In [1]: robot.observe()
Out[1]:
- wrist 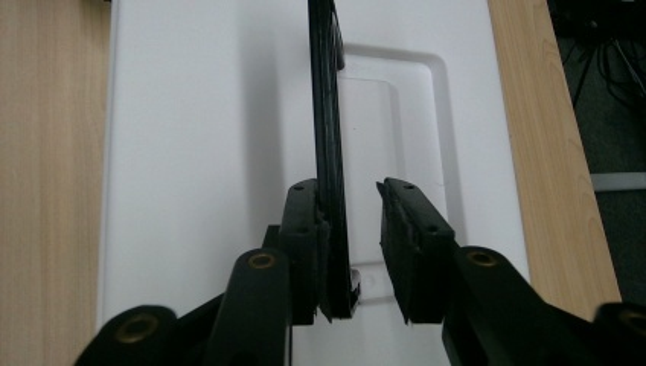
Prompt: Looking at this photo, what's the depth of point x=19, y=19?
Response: 24.1 centimeters

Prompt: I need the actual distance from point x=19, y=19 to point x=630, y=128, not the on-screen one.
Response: 179.2 centimeters

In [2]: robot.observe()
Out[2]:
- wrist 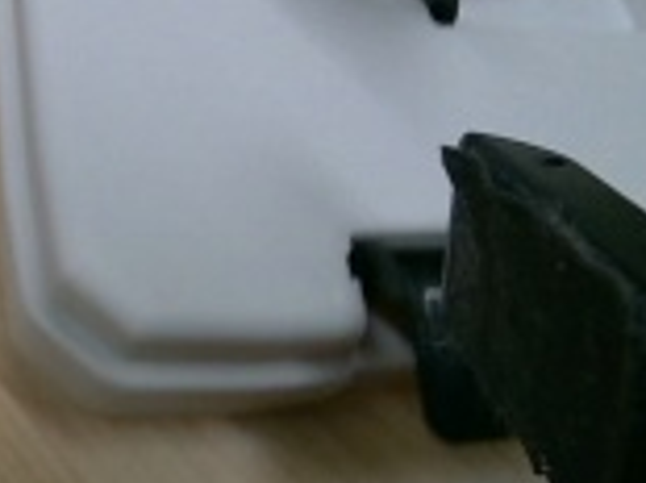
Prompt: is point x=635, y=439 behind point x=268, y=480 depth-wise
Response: no

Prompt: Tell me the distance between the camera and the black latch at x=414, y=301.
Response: 15.4 centimeters

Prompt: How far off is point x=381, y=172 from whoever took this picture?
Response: 16.9 centimeters

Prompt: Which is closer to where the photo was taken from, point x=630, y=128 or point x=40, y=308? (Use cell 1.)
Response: point x=40, y=308

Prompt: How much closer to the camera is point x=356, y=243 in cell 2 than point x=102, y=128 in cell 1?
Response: 8.5 centimeters

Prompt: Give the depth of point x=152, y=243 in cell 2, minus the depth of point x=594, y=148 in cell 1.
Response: -108.8 centimeters

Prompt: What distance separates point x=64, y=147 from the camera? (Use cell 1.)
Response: 23.6 centimeters

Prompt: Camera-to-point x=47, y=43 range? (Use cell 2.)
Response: 15.4 centimeters

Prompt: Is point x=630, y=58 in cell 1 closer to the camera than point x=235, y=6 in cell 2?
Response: no

